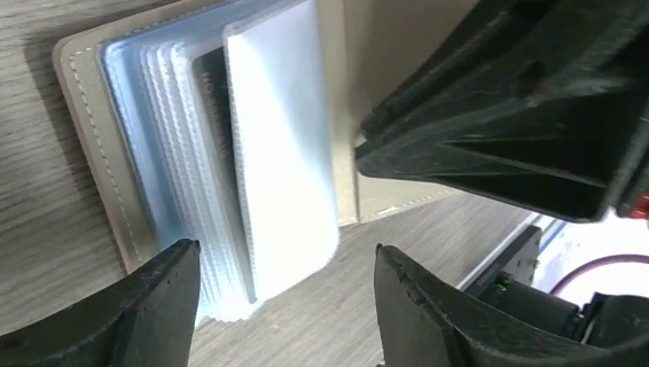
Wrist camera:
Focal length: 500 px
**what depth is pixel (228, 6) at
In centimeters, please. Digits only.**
14.3

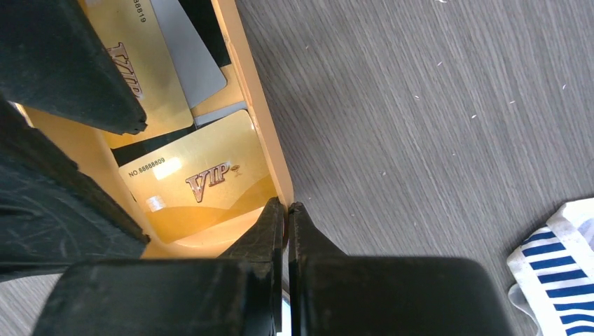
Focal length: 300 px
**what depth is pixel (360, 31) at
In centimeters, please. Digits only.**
18.5

